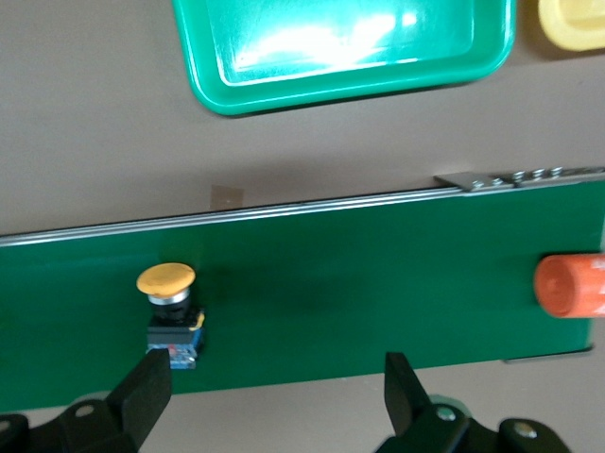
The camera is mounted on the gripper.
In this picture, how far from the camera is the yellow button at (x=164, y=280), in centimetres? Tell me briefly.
The distance from the camera to the yellow button at (x=164, y=280) is 26.0 cm.
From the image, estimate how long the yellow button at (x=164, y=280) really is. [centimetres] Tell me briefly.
The maximum extent of the yellow button at (x=164, y=280) is roughly 4.0 cm.
